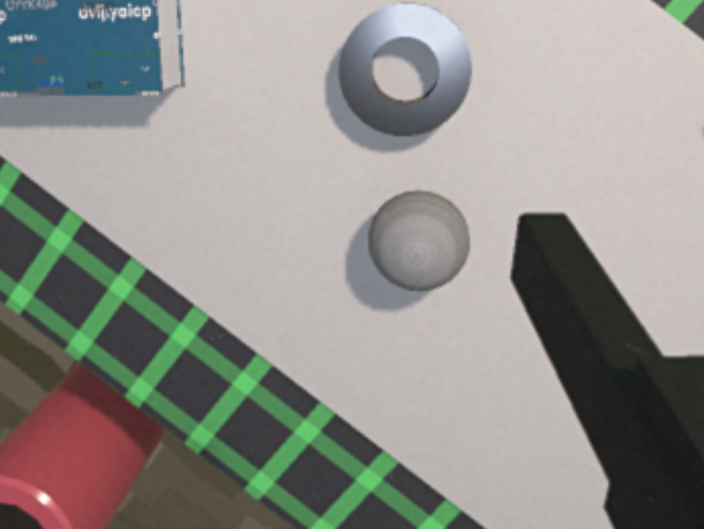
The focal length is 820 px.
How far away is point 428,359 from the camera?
1.454ft

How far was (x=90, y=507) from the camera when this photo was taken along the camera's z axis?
0.51 meters

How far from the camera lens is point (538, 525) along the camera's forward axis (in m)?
0.47

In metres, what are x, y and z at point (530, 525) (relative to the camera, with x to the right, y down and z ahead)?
(0.095, 0.140, 0.468)

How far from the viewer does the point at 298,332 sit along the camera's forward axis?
1.465 feet

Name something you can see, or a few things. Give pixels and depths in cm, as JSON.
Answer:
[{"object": "ball", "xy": [418, 241], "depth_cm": 37.4}]

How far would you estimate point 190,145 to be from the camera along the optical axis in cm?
41.9

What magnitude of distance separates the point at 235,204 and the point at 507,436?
0.621ft

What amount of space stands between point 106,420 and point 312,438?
172 millimetres

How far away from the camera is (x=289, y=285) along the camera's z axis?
0.44 metres

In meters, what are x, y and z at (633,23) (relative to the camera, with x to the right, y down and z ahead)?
(0.129, -0.111, 0.379)

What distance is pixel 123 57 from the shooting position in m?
0.37

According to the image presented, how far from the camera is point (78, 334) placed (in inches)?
18.29
